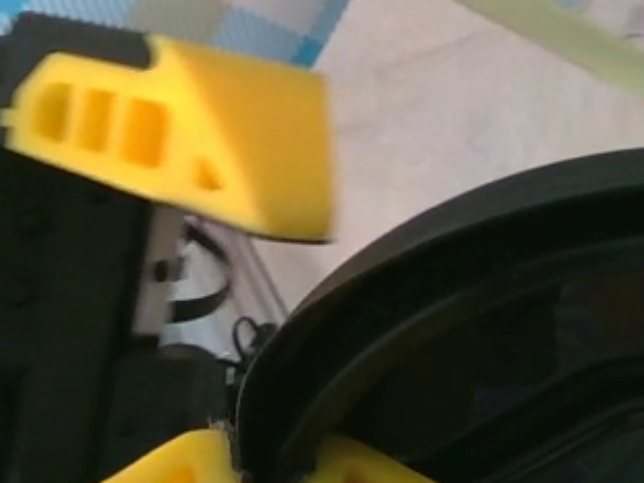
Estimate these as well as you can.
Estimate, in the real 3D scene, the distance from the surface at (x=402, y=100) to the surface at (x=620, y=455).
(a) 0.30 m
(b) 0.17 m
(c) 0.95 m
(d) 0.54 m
d
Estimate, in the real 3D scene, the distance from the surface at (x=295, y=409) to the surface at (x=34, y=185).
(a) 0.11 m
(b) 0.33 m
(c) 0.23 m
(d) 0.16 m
a
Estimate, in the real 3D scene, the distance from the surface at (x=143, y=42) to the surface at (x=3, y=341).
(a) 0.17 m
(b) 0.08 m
b
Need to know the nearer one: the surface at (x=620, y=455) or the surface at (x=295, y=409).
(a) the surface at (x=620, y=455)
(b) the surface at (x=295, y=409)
b
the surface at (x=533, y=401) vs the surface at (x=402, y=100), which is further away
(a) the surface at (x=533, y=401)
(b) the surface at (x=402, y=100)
b
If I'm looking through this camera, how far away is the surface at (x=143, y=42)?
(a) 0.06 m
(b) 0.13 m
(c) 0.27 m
b
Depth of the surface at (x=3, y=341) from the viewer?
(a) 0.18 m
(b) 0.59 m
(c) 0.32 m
a
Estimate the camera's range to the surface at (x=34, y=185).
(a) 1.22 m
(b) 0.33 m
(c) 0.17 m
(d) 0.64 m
c
